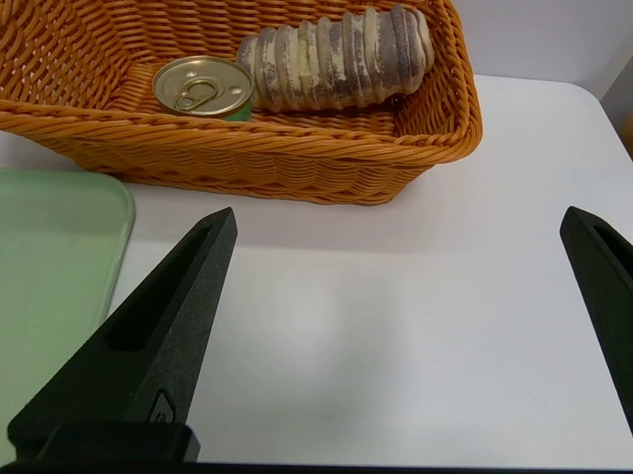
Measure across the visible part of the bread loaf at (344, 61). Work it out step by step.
Physical size ~ 13.7 cm
Edges: (251, 81), (433, 43)
Size in pixels = sqrt((433 - 251)**2 + (81 - 43)**2) = 186 px
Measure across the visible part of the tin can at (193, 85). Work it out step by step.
Physical size ~ 6.8 cm
Edges: (152, 80), (252, 92)
Size in pixels = sqrt((252 - 152)**2 + (92 - 80)**2) = 101 px
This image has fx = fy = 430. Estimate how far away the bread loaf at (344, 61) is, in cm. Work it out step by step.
Distance from the camera = focal length * physical size / size in pixels = 430 * 13.7 / 186 = 31.7 cm
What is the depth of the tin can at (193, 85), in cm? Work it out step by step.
Distance from the camera = focal length * physical size / size in pixels = 430 * 6.8 / 101 = 29.0 cm
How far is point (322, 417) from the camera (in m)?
0.235
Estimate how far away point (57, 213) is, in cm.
28.3
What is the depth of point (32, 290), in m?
0.252
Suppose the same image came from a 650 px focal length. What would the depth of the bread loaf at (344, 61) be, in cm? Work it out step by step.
Distance from the camera = focal length * physical size / size in pixels = 650 * 13.7 / 186 = 47.9 cm
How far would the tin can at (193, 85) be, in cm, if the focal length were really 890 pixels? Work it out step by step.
Distance from the camera = focal length * physical size / size in pixels = 890 * 6.8 / 101 = 59.9 cm
